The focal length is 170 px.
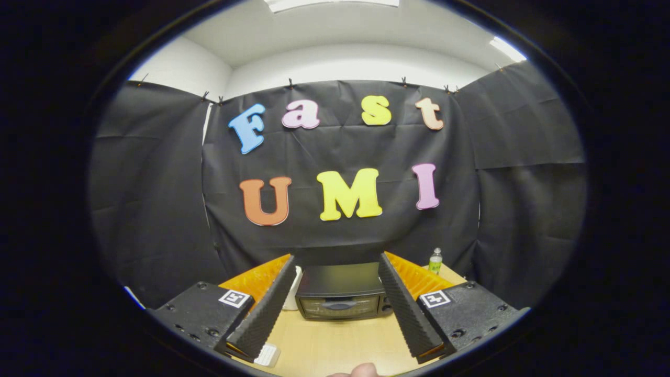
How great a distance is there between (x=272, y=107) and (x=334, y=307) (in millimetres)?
1287

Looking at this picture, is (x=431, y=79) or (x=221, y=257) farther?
(x=431, y=79)

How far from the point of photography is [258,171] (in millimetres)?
924

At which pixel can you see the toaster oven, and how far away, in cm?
(341, 298), 43.2 cm

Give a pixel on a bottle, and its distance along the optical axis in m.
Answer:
(435,261), 0.618 m

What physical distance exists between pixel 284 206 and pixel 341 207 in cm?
31.3

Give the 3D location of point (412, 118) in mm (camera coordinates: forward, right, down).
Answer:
(991, 508, -612)

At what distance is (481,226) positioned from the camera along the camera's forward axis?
87.7 cm

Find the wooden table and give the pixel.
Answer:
(340, 345)

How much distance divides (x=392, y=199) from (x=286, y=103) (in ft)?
3.25

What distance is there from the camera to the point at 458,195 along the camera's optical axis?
0.94m

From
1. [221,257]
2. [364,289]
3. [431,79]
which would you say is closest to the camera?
[364,289]

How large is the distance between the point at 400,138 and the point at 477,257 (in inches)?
44.38

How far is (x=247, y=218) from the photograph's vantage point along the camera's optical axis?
2.933ft

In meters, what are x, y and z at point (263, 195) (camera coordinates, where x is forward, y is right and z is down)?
(0.914, -0.434, 0.000)

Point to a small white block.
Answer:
(267,355)

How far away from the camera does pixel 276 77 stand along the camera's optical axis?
3.507 feet

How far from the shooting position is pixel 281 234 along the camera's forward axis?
0.89 meters

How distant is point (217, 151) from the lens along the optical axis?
890 mm

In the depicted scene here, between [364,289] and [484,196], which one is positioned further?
[484,196]

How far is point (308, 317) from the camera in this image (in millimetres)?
443
